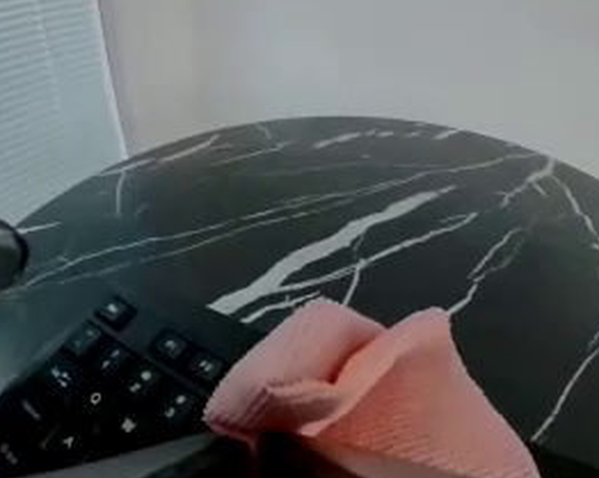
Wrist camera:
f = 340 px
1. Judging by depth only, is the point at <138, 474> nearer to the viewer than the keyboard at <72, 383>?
Yes
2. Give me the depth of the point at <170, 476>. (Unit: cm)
6.6 cm
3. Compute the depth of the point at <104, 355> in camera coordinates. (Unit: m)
0.130 m
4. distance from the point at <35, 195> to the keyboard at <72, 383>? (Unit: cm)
90.8 cm
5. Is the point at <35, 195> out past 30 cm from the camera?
Yes
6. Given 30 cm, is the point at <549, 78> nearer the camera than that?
No
